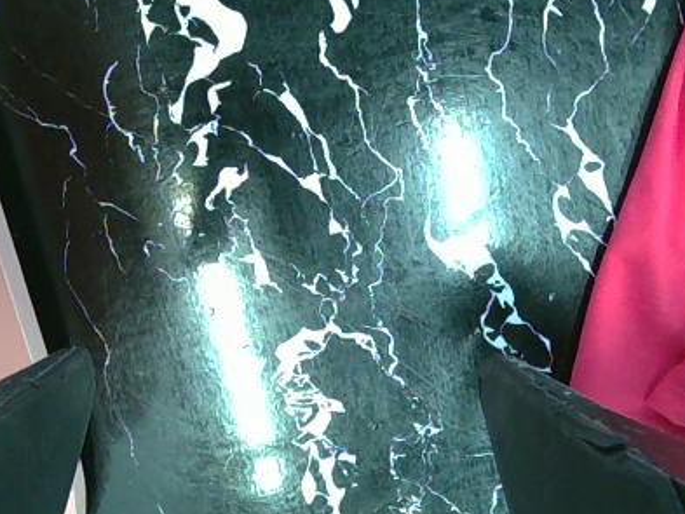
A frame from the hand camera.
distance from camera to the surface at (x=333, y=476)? 30.9 cm.
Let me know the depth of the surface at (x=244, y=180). 28.0 cm.
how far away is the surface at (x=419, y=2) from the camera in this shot 27.2 cm.
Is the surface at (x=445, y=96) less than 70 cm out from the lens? Yes.
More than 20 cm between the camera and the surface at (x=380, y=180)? Yes.
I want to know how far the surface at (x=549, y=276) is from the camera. 29.9 cm.
